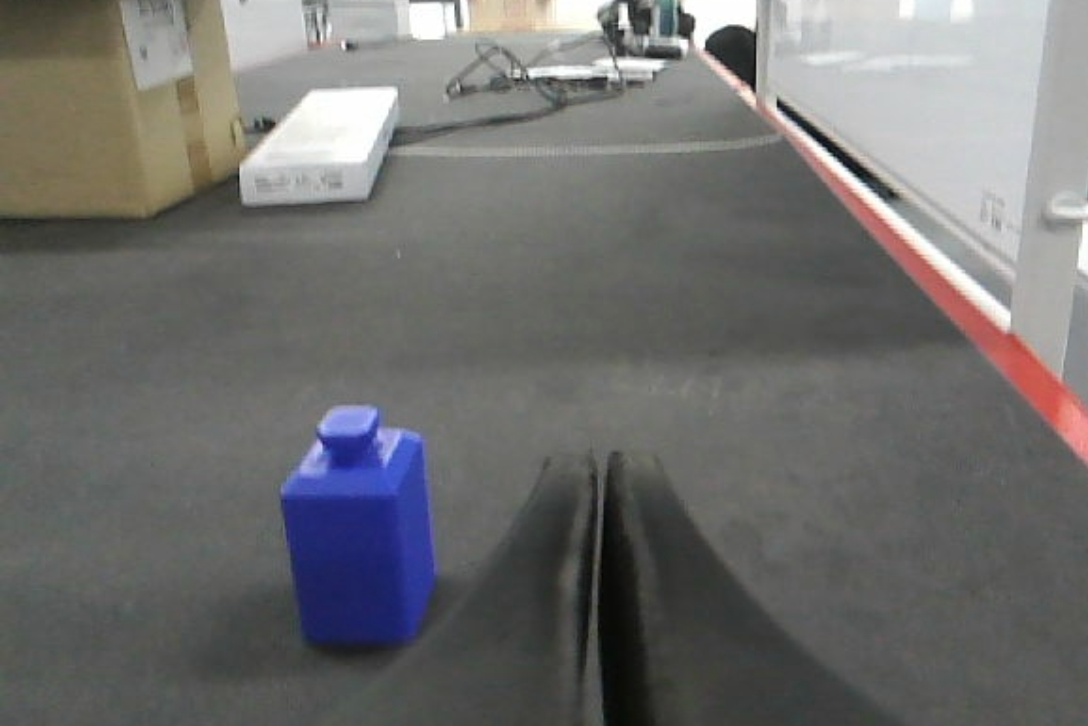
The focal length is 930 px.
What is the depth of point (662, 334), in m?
0.672
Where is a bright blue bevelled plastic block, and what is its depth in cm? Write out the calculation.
Position in the image: (353, 502)
Opposite edges: (345, 408), (370, 643)
Span in the image = sqrt((370 - 345)^2 + (643 - 408)^2) = 236 px
Actual span: about 9.4 cm
Depth = focal length * actual span / span in the image = 930 * 9.4 / 236 = 37.0 cm
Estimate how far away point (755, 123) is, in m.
1.455
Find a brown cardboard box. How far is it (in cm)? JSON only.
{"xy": [95, 148], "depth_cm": 97.2}
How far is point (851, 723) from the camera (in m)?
0.069
